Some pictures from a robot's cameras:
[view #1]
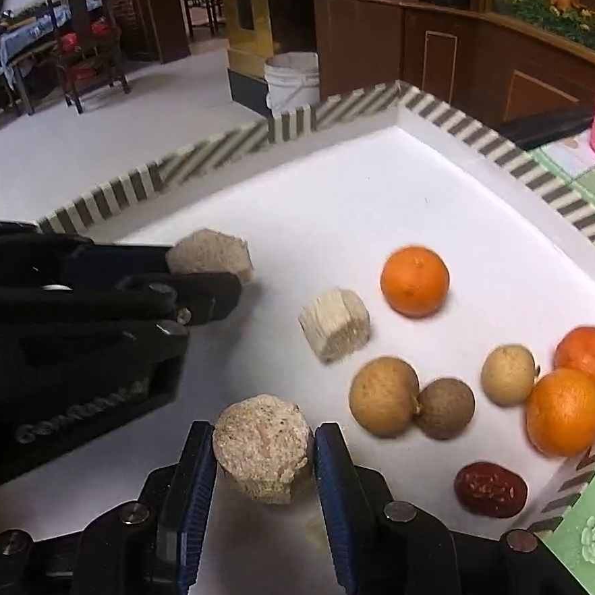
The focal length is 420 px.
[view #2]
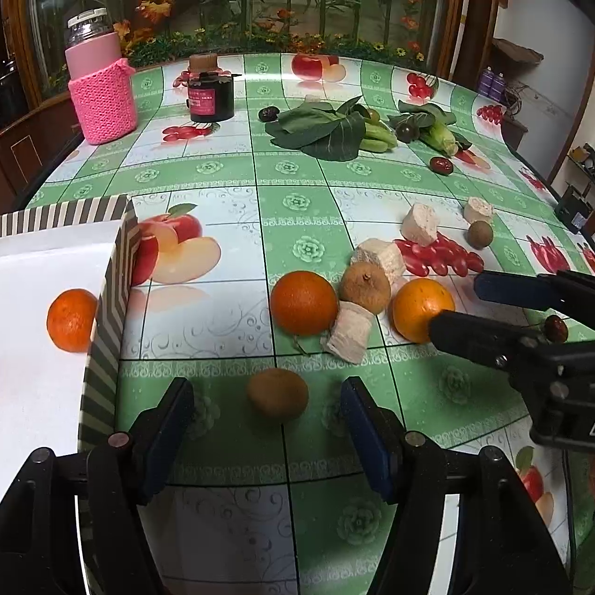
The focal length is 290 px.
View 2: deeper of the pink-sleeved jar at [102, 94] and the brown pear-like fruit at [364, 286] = The pink-sleeved jar.
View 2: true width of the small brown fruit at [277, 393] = 0.025 meters.
